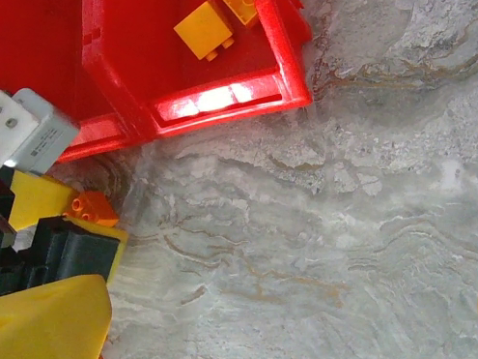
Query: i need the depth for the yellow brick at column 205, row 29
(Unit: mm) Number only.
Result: 268
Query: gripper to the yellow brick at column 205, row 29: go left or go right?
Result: left
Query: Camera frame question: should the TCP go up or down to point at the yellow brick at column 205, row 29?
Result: up
